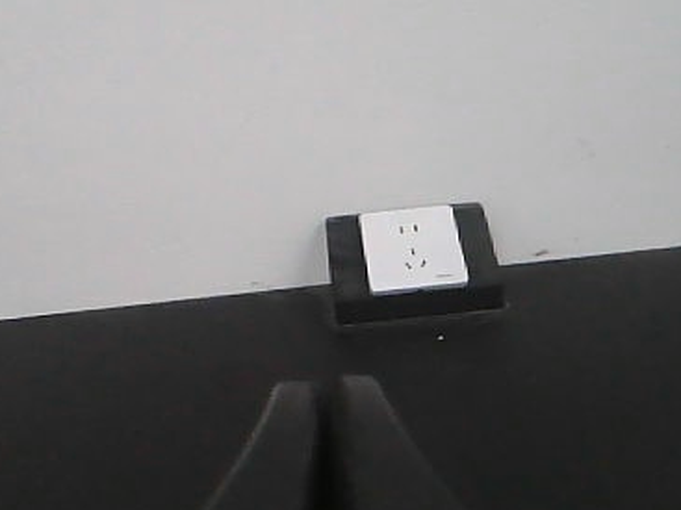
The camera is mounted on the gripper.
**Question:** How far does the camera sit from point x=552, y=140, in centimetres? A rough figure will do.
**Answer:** around 83 centimetres

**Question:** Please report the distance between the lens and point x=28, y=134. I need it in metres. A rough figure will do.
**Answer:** around 0.78 metres

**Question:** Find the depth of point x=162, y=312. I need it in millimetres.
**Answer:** around 833 millimetres

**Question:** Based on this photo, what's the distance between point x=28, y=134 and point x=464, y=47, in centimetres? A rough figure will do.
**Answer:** around 38 centimetres

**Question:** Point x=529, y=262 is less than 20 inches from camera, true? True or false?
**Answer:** false

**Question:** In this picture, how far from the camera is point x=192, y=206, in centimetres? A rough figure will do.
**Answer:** around 82 centimetres

